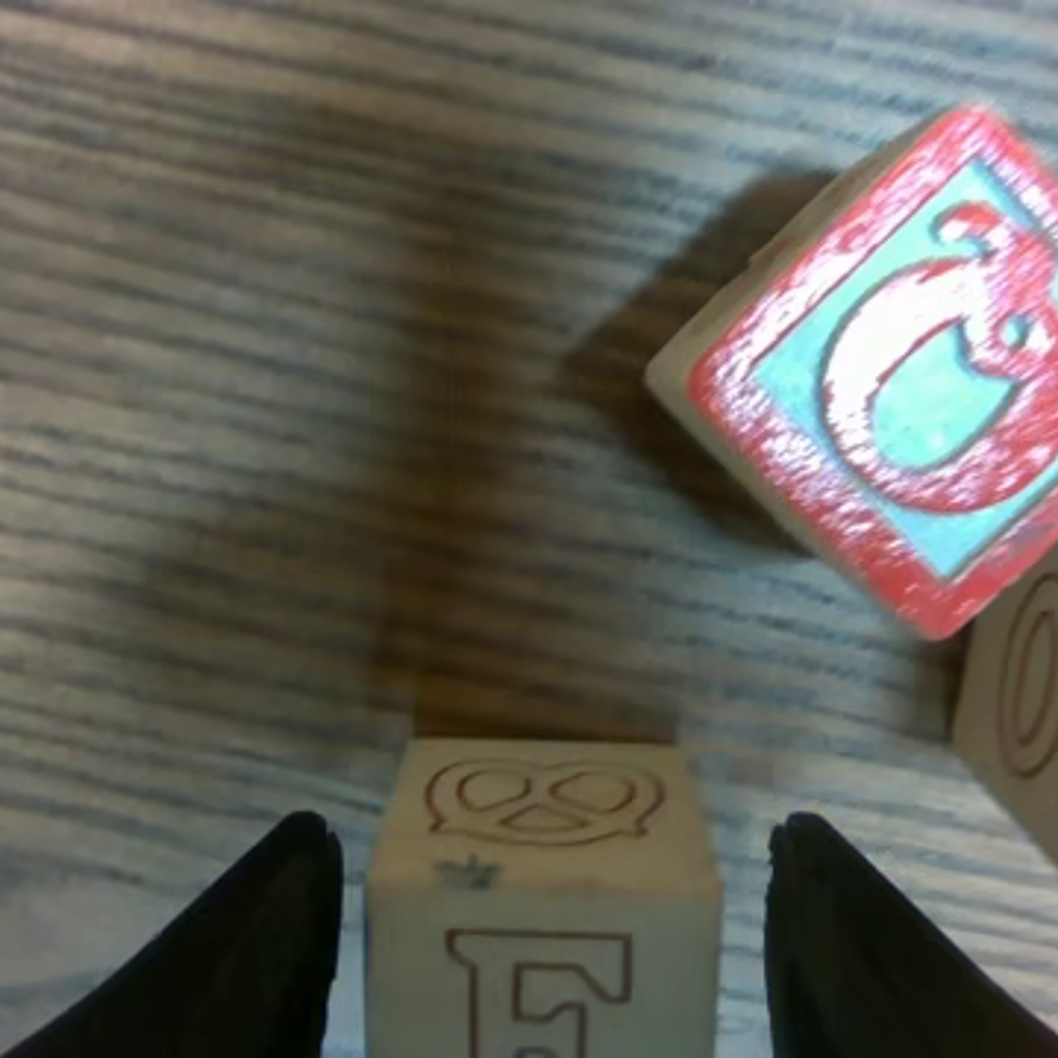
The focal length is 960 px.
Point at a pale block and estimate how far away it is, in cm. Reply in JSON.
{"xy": [542, 877], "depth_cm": 8.0}
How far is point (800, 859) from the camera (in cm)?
8.3
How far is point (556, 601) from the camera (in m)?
0.104
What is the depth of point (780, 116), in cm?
9.5
